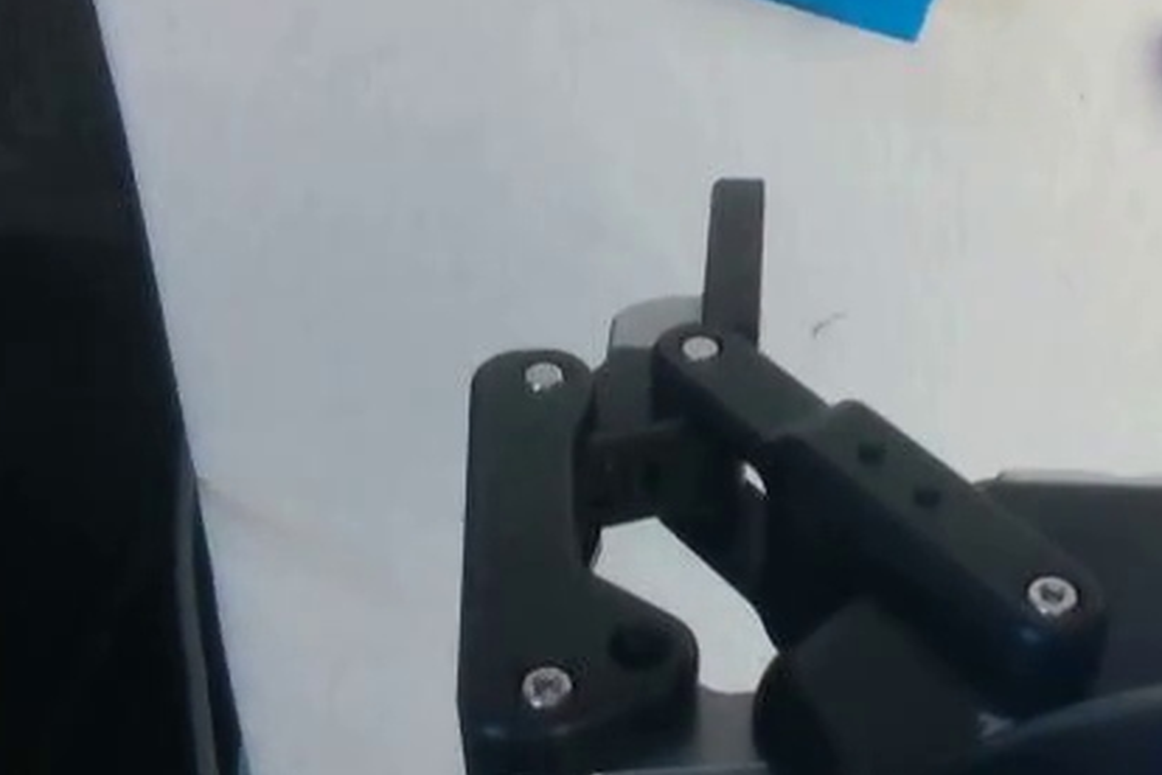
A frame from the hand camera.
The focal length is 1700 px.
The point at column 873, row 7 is 51 mm above the table.
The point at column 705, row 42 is 0 mm above the table.
